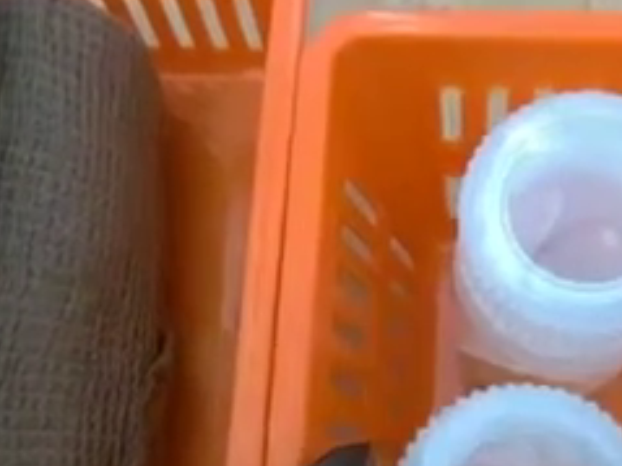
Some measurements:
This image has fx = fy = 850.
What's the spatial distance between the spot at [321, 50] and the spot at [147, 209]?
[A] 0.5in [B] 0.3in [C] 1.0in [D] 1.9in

D

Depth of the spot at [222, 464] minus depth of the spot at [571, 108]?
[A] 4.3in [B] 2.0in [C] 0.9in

B

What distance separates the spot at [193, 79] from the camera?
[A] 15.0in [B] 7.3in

B

